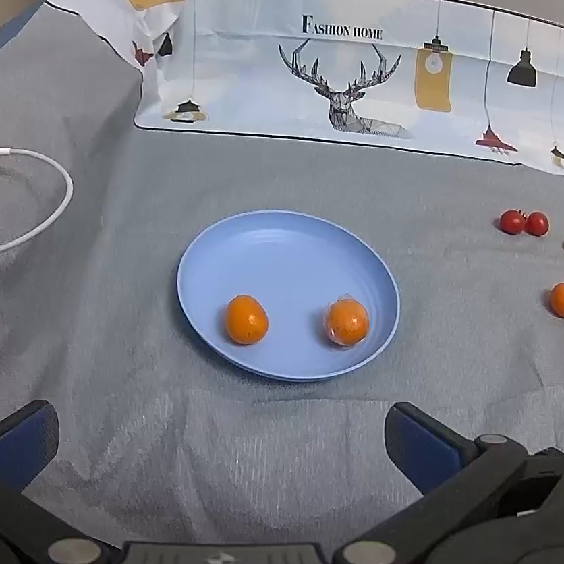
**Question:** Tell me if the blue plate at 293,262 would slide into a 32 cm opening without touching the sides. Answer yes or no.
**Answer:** yes

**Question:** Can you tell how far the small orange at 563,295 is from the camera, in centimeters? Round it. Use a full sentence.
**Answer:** In camera coordinates, the small orange at 563,295 has a depth of 44 cm.

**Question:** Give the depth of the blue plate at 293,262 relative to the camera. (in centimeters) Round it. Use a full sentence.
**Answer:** From where the picture was taken, the blue plate at 293,262 is about 48 cm away.

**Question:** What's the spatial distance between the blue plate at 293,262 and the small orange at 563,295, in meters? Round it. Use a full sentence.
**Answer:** The 3D distance between the blue plate at 293,262 and the small orange at 563,295 comes to 0.30 m.

